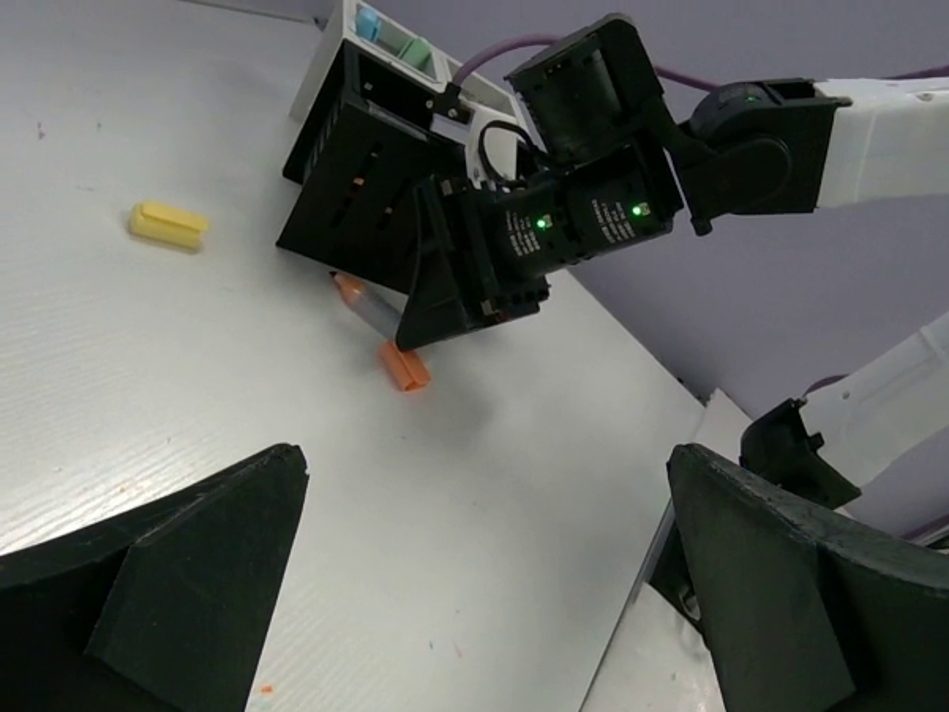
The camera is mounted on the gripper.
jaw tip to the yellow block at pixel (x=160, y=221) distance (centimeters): 35.1
